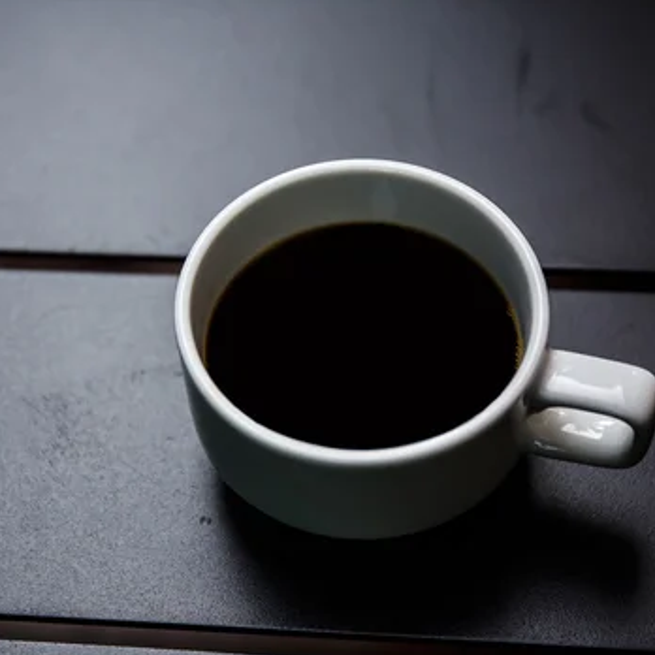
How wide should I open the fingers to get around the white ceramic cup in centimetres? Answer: 8.5
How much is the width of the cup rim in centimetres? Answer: 8.3
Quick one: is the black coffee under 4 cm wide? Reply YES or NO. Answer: NO
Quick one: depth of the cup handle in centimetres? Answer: 43.4
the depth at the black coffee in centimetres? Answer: 46.7
